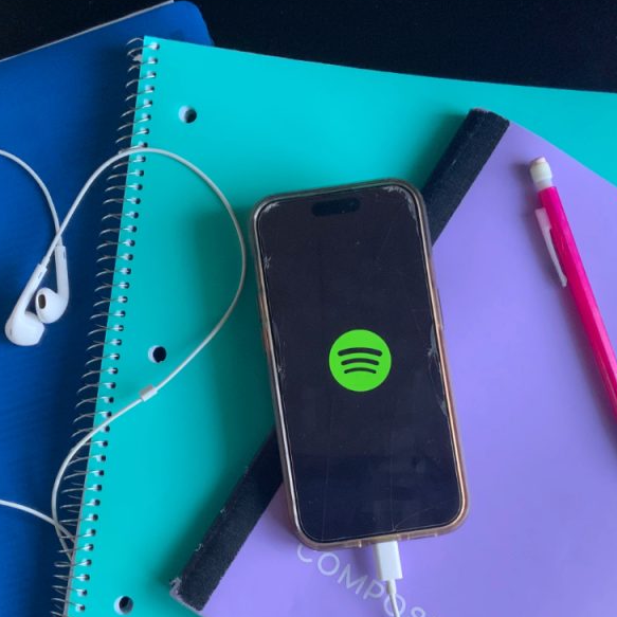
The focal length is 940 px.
The estimated depth of the pencil clip from the camera is 15.4 inches.
The smartphone sits 14.7 inches from the camera.
The estimated distance from the smartphone located at <357, 365> to the spiral binding located at <103, 359> is 4.3 inches.
